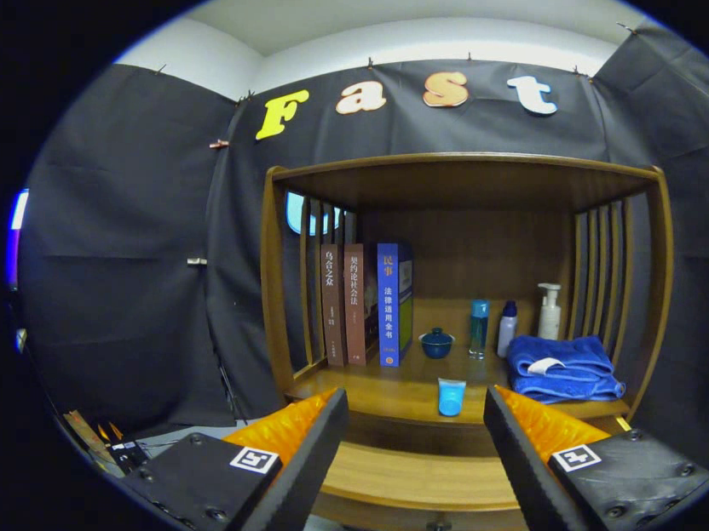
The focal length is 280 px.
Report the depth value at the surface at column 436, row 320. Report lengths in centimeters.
62.4 centimeters
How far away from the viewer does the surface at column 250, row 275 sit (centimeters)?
123.1 centimeters
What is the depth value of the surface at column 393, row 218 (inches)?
26.5 inches
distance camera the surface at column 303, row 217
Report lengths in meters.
0.476 meters
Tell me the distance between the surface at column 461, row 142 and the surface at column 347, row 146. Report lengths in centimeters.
47.6 centimeters
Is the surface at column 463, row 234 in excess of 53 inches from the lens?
no
